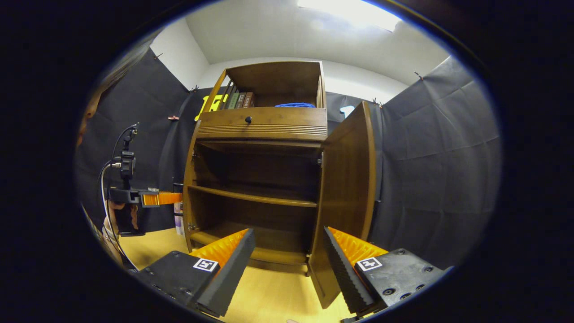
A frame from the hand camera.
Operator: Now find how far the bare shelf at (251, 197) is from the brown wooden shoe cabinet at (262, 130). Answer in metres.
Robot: 0.273 m
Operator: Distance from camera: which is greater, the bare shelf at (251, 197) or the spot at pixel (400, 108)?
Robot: the spot at pixel (400, 108)
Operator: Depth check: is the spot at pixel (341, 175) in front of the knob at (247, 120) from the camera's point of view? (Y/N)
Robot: Y
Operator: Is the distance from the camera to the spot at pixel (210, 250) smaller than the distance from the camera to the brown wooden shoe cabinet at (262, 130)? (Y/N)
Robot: Y
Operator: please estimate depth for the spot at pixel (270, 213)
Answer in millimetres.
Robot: 804 mm
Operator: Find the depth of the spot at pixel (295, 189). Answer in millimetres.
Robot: 771 mm
